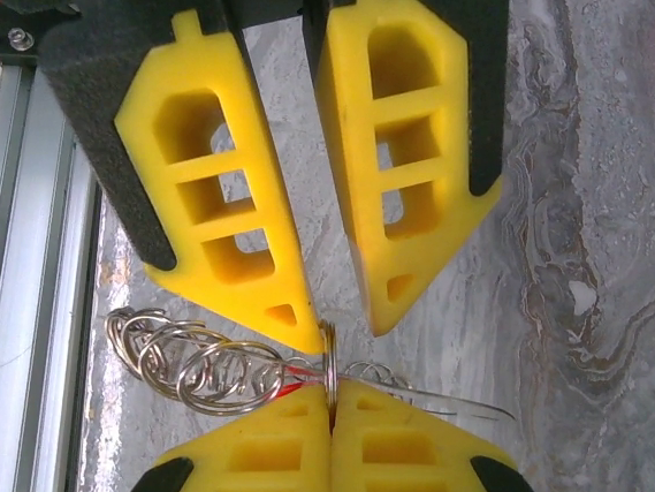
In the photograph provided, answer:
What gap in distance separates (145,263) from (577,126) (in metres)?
0.331

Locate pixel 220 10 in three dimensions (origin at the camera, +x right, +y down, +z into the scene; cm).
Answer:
(-1.5, -3.2, 6.1)

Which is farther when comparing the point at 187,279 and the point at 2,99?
the point at 2,99

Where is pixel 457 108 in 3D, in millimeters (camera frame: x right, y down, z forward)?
(21, -22, 71)

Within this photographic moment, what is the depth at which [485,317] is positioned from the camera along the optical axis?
0.271m

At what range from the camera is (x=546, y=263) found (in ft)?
0.935

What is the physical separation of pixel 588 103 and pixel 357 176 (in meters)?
0.326

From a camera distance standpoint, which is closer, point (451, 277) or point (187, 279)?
point (187, 279)

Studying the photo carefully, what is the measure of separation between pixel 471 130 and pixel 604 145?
0.303 m

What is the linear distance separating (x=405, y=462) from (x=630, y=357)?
0.268 m

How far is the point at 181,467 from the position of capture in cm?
6.2

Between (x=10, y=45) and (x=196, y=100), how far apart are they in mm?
286

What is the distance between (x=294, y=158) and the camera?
283 mm

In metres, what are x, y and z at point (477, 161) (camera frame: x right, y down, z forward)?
(0.025, -0.014, 0.076)

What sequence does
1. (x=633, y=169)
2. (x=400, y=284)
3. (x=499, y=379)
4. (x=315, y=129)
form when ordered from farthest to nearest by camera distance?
(x=633, y=169), (x=315, y=129), (x=499, y=379), (x=400, y=284)

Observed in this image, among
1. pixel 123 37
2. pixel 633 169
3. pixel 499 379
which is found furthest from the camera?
pixel 633 169

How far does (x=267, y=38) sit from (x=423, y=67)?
26.7cm

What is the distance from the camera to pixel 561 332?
274mm

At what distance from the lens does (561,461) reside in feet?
0.830

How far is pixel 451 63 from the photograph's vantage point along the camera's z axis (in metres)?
0.067

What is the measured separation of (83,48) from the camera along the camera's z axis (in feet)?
0.197

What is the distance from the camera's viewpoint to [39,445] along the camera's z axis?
22.5 centimetres
